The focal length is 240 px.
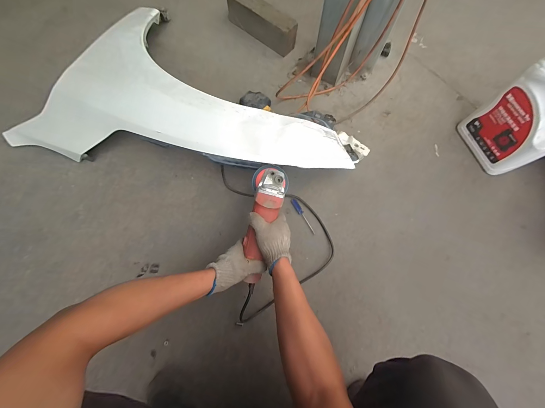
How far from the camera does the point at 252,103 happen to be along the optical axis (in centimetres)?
78.3

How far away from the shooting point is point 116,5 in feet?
3.481

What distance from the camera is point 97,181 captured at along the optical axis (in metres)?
0.752

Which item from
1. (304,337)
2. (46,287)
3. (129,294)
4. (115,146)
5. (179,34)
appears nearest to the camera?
(129,294)

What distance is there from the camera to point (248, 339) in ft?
2.005

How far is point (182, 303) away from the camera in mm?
409

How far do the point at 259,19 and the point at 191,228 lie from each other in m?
0.782

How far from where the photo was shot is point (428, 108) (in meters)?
0.836

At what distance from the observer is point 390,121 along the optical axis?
32.28 inches

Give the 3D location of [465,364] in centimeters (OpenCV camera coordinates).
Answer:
(48.6, 40.5, 59.4)

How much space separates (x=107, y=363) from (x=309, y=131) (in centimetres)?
78.9

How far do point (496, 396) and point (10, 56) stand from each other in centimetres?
186.5

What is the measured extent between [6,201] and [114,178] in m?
0.326

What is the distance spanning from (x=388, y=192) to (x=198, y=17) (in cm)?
104.2

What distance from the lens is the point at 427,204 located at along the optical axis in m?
0.725

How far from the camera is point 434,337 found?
2.010ft

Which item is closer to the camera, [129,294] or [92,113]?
[129,294]

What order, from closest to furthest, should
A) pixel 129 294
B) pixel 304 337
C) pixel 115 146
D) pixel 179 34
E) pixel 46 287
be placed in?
pixel 129 294, pixel 304 337, pixel 46 287, pixel 115 146, pixel 179 34

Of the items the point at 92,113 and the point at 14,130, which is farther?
the point at 14,130

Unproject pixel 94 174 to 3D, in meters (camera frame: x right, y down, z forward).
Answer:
(-0.573, -0.096, 0.762)

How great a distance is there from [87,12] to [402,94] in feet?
4.528

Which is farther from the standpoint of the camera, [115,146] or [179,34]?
[179,34]

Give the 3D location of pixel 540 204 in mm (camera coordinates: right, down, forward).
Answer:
(790, 2, 698)
